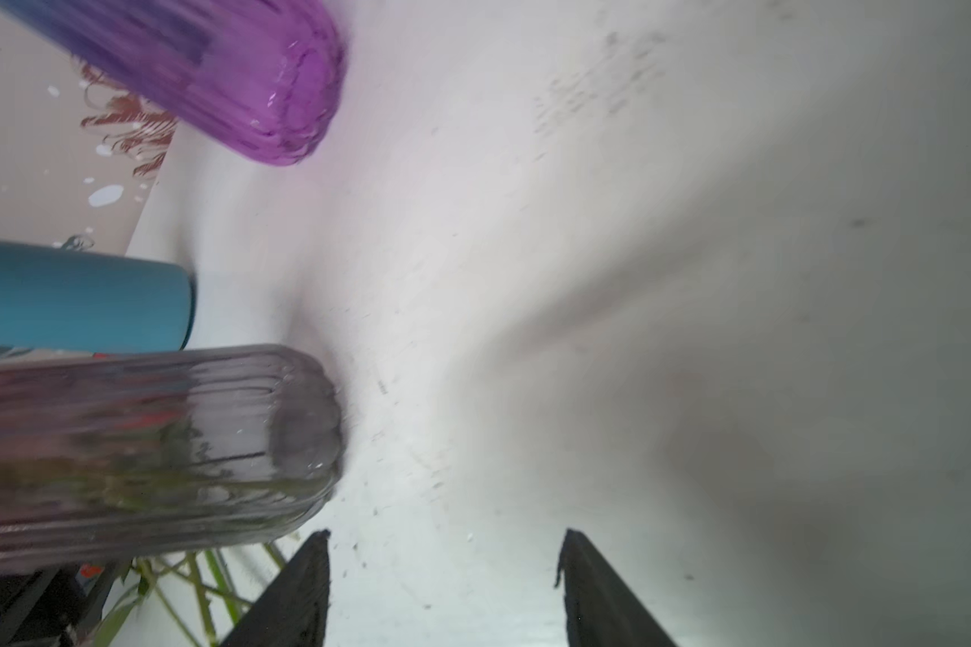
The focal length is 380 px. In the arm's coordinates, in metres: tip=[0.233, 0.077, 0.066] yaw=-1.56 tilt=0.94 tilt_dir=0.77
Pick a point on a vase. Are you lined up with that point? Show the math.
Vase: at (141, 446)
Where the gripper would land if lowered straight down: (548, 506)
Offset right in the picture ≈ -0.140 m
Offset up in the picture ≈ 0.017 m
Picture right, in the arm's axes = (cos(yaw), sin(yaw)) = (cos(-1.56), sin(-1.56)) = (0.011, -1.000)
Picture up, in the arm's axes = (-sin(yaw), cos(yaw)) = (1.000, 0.011)
Move = offset right × picture right + offset up × picture up = -0.140 × (0.011, -1.000) + 0.017 × (1.000, 0.011) = (0.015, 0.140) m
Target = tip + move = (0.233, 0.077) + (0.015, 0.140) = (0.248, 0.217) m
Length of the move = √(0.015² + 0.140²) = 0.141 m
Lined up (within 0.02 m)? 0.141 ≥ 0.02, so no
